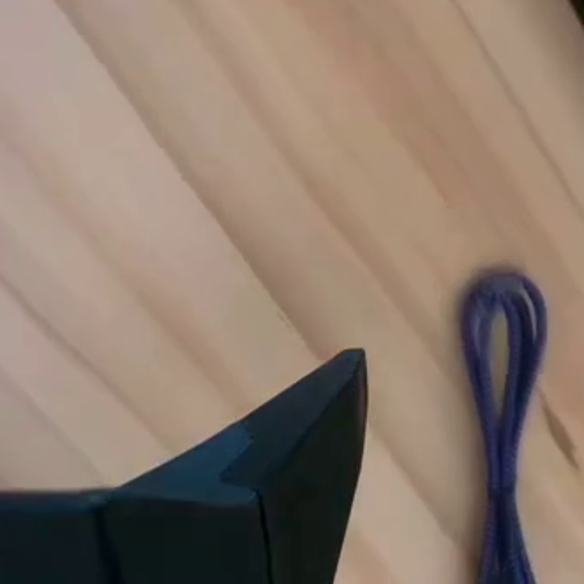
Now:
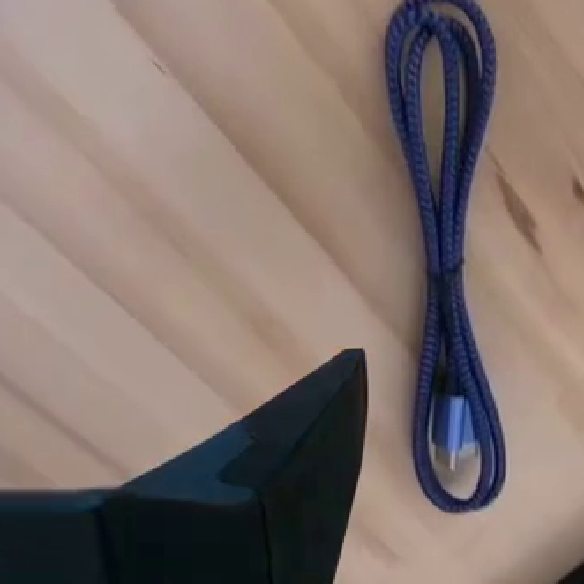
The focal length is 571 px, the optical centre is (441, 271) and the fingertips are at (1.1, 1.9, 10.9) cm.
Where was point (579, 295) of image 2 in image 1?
out of view
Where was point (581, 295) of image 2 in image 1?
out of view
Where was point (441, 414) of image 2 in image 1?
out of view
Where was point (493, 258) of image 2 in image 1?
[540, 477]
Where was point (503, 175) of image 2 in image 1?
[549, 407]
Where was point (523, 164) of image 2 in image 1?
[565, 397]
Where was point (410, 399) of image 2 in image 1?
out of view
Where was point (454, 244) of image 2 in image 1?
[510, 466]
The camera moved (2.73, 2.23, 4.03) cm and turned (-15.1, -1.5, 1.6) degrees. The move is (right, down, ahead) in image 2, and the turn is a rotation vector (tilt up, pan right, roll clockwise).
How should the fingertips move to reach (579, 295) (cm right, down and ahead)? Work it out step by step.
In image 1: out of view, so can't triangulate
Estimated depth: about 19.6 cm
Right of the camera = (x - centre x) * depth / focal length = (579 - 441) * 19.6 / 571 = 4.7 cm
Down from the camera = (y - centre y) * depth / focal length = (295 - 271) * 19.6 / 571 = 0.8 cm
Offset = (right, down, depth) - fingertips = (4.7, 0.8, 19.6) - (1.1, 1.9, 10.9) = (3.6, -1.1, 8.7) cm
Between the fingers? no
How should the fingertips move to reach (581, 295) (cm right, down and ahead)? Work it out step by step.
In image 1: out of view, so can't triangulate
Estimated depth: about 19.6 cm
Right of the camera = (x - centre x) * depth / focal length = (581 - 441) * 19.6 / 571 = 4.8 cm
Down from the camera = (y - centre y) * depth / focal length = (295 - 271) * 19.6 / 571 = 0.8 cm
Offset = (right, down, depth) - fingertips = (4.8, 0.8, 19.6) - (1.1, 1.9, 10.9) = (3.7, -1.1, 8.7) cm
Between the fingers? no
